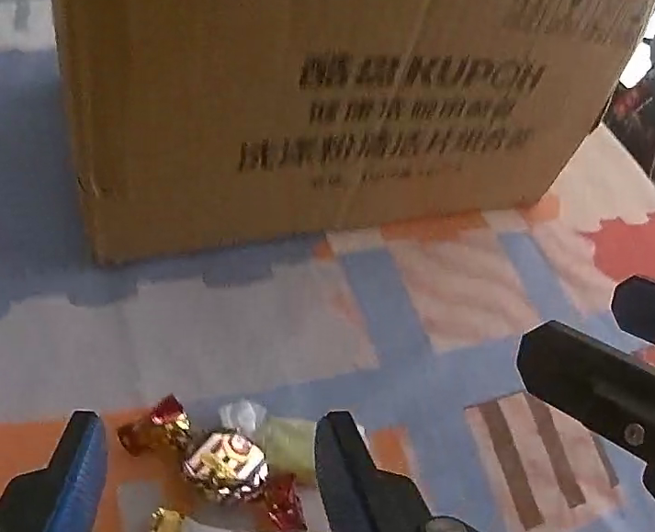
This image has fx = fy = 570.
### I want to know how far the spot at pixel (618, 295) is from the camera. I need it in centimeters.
16.5

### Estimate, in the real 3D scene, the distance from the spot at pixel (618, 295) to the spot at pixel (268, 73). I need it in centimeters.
12.8

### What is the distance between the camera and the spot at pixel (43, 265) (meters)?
0.200

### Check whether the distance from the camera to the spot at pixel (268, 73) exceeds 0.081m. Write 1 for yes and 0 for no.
1

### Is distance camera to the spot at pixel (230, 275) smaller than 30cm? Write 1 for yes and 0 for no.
1

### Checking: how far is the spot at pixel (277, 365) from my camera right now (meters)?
0.200

